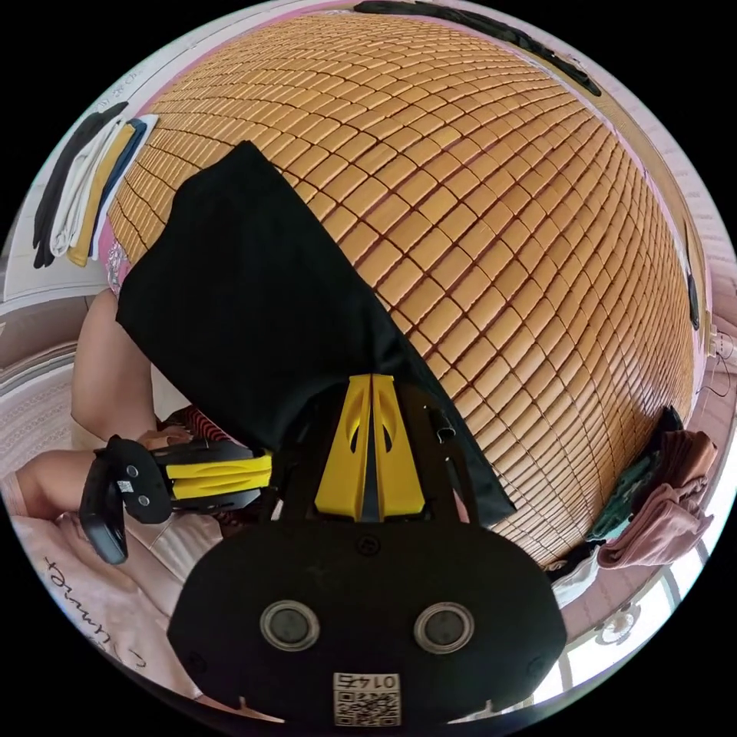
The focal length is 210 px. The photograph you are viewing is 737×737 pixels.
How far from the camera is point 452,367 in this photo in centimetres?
18.5

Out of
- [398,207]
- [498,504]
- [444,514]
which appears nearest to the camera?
[444,514]

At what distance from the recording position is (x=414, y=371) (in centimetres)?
17.4

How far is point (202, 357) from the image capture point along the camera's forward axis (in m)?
0.17

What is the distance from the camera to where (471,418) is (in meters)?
0.20

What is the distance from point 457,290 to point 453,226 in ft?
0.19

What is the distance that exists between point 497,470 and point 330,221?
30.9 cm

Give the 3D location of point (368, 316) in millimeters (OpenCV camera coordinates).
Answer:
(-2, -47, 166)

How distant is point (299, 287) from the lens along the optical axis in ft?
0.53

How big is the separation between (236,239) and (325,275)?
0.298 feet

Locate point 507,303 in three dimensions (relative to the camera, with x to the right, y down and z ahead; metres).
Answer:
(0.126, -0.067, 0.169)

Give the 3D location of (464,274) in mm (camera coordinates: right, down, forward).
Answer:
(82, -88, 165)

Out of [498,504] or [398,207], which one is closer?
[398,207]

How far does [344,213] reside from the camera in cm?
15.3

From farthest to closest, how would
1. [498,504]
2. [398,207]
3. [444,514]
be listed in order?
[498,504], [398,207], [444,514]

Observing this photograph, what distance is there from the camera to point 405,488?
0.06 m

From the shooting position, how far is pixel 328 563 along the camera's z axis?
3.9 centimetres

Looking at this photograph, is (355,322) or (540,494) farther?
(540,494)

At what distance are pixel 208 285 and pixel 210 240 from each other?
4.3 cm

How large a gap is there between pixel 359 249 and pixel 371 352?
8.8cm

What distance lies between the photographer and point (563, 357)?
177 mm

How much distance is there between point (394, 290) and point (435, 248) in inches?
2.08

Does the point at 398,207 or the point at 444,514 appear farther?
the point at 398,207
